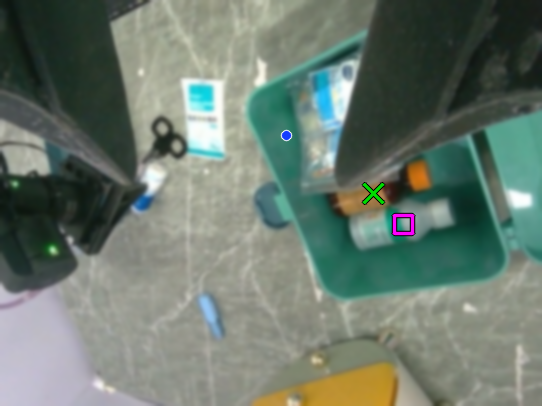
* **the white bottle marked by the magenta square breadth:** 1.6 inches
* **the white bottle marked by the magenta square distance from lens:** 16.0 inches
